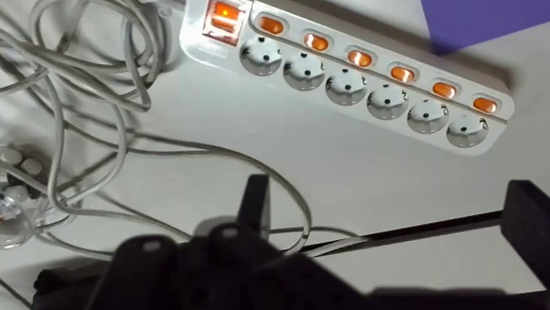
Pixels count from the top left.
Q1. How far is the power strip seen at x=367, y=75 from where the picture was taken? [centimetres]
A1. 39.6 centimetres.

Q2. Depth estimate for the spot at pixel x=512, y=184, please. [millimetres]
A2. I'd say 149 millimetres.

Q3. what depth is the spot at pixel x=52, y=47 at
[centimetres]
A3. It's about 47.5 centimetres away.

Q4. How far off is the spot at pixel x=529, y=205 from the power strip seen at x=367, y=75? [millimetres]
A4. roughly 273 millimetres

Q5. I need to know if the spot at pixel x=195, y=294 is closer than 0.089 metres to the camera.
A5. No

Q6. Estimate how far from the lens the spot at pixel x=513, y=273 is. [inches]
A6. That's 22.9 inches.

